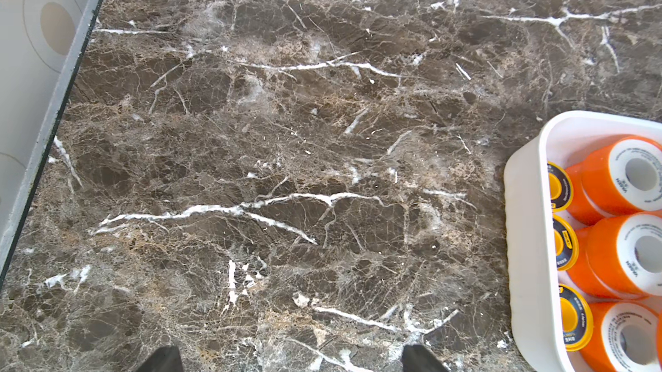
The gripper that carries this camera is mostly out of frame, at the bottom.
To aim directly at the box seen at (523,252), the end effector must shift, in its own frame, down.
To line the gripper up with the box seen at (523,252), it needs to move 23 cm right.
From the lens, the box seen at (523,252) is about 27 cm away.
